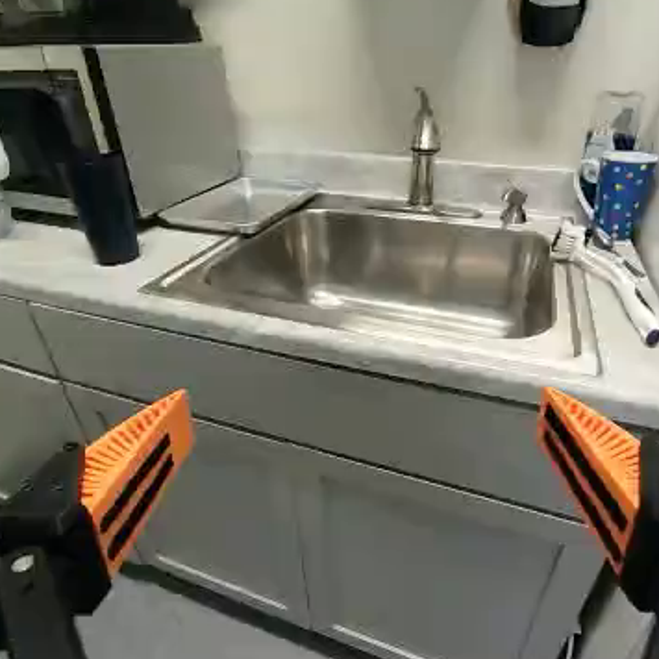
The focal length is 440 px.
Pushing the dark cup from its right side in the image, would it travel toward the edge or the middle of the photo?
The edge.
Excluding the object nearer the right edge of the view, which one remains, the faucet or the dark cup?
The dark cup.
